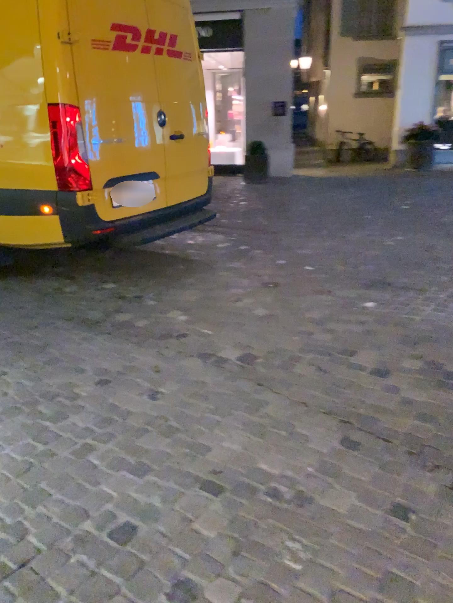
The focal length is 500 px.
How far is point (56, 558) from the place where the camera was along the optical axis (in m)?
1.55

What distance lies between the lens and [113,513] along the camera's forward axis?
1.73m

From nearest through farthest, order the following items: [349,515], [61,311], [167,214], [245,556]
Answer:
[245,556] < [349,515] < [61,311] < [167,214]

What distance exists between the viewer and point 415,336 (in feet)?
9.98

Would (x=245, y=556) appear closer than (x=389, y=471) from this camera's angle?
Yes

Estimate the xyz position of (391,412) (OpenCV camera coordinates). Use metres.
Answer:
(0.77, 0.54, 2.32)

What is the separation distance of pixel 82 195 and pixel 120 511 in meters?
2.34

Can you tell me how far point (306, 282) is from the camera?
4027 mm

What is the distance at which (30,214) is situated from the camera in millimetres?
3785

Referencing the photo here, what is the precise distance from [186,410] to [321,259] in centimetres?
266

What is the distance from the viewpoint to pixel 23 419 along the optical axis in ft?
7.53

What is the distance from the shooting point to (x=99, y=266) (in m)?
4.63

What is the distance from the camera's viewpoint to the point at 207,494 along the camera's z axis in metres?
1.82

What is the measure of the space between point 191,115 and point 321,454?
116 inches

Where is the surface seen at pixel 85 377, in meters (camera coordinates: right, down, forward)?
(-0.76, 0.44, 2.69)

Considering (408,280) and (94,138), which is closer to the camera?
(94,138)

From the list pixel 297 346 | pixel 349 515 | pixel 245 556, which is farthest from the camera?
pixel 297 346

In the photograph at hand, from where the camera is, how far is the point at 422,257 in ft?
15.5

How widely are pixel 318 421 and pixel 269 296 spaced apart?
1.58 m

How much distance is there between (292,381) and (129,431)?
89 cm

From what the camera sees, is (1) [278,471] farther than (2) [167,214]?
No

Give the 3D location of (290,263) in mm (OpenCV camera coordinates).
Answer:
(583, -281, 4520)

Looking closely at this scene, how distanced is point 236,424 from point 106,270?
2.61m
